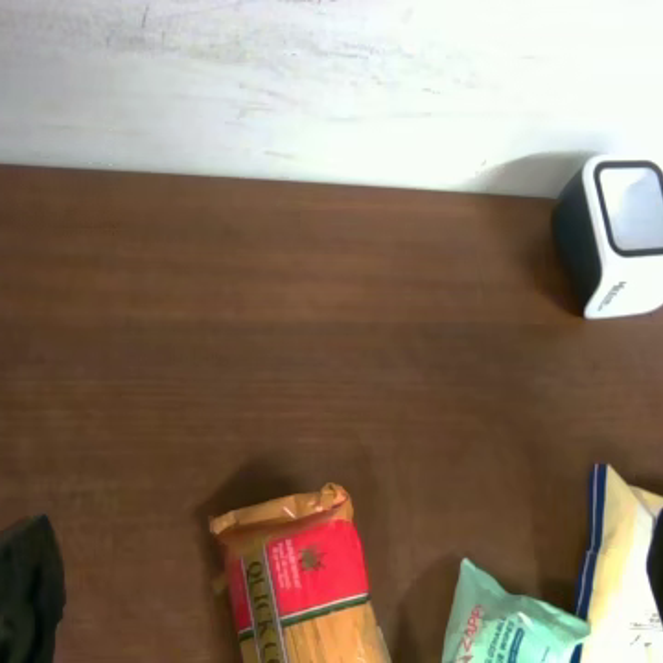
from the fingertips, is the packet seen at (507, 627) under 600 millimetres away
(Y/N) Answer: Y
